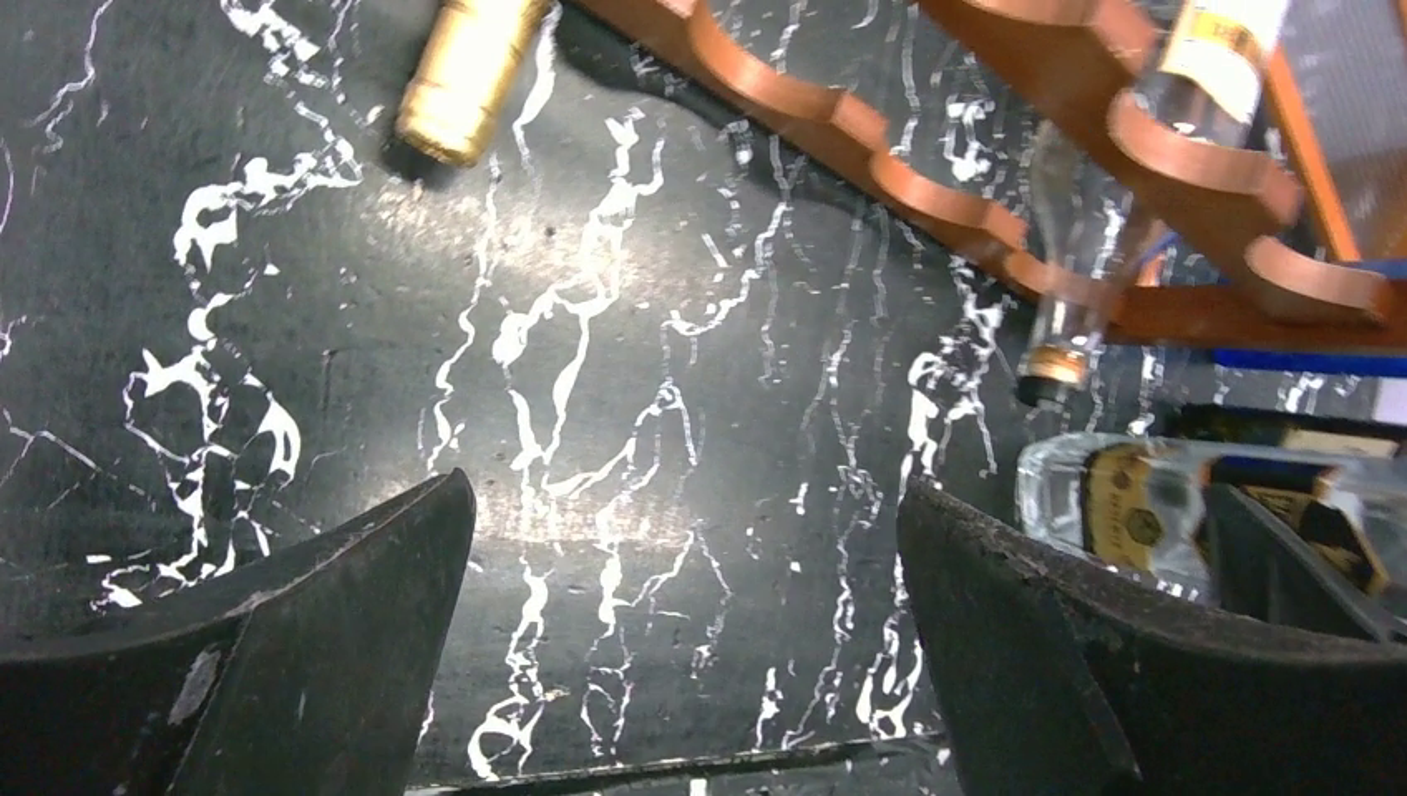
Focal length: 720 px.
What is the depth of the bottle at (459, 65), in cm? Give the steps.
Physical size: about 2.7 cm
Endpoints: (424, 51), (508, 86)
Apparent size = sqrt((508 - 424)^2 + (86 - 51)^2) = 91 px
Distance from the camera = focal length * physical size / apparent size = 720 * 2.7 / 91 = 21.4 cm
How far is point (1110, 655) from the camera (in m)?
0.073
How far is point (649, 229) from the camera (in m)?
0.303
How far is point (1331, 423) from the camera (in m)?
0.416
